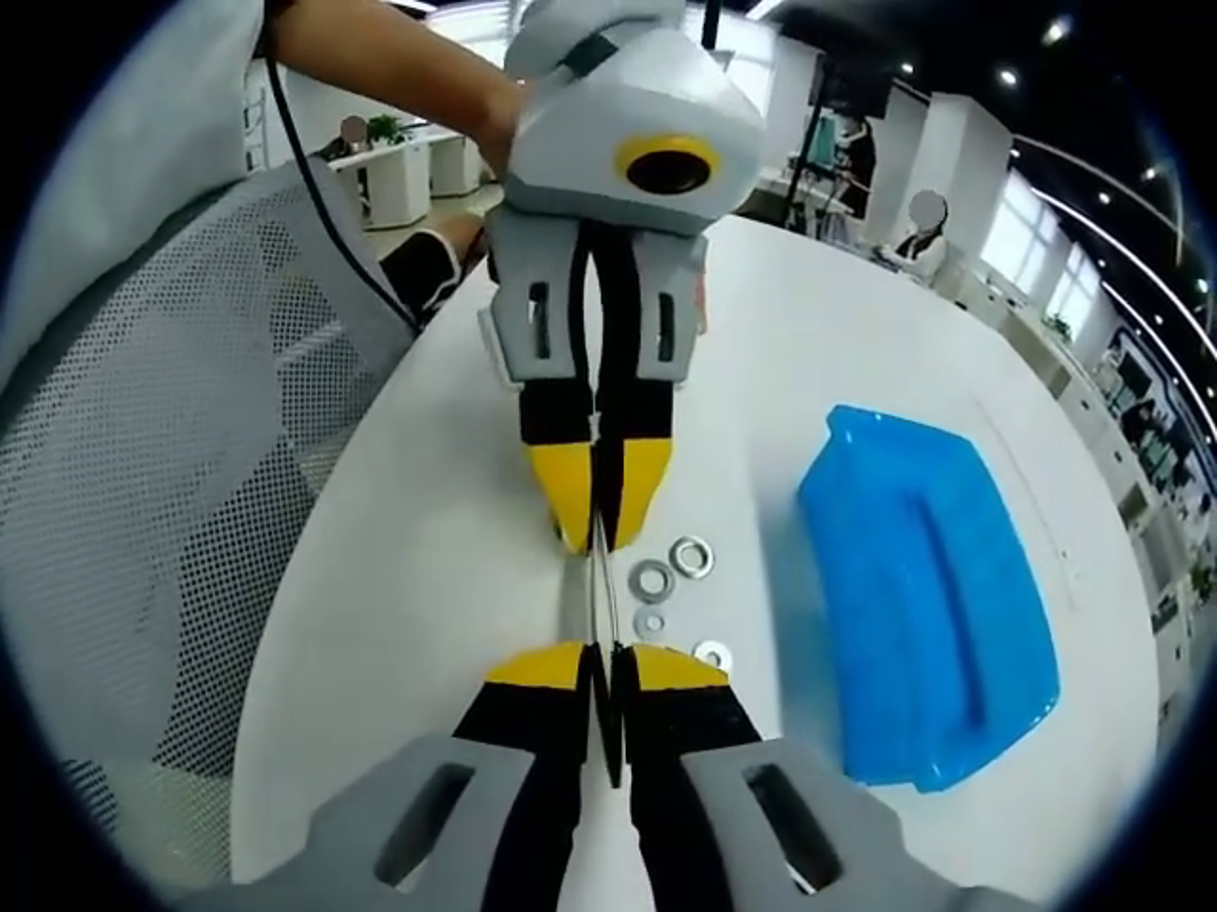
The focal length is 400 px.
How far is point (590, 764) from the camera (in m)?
0.109
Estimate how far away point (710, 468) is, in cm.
20.4
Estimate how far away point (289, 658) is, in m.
0.108
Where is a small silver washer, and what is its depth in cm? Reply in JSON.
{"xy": [687, 542], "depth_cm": 17.2}
